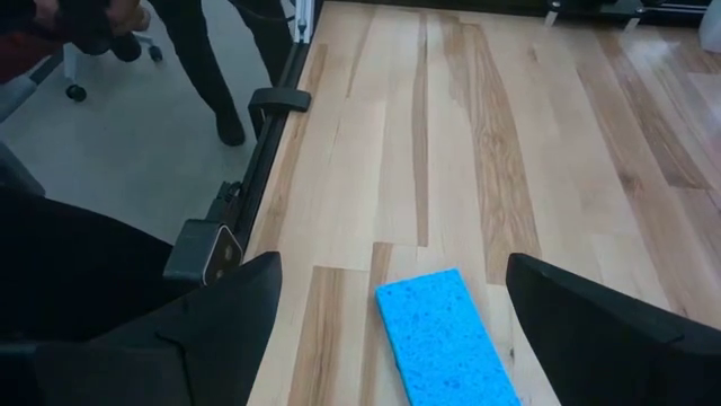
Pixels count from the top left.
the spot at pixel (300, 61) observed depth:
44 centimeters
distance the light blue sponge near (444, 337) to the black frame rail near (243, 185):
21 centimeters
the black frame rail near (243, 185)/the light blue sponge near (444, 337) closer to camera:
The light blue sponge
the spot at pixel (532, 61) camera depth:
44 centimeters
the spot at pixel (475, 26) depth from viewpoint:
48 centimeters
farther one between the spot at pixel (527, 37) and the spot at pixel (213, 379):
The spot at pixel (527, 37)
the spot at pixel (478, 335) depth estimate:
25 centimeters
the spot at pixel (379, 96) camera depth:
41 centimeters
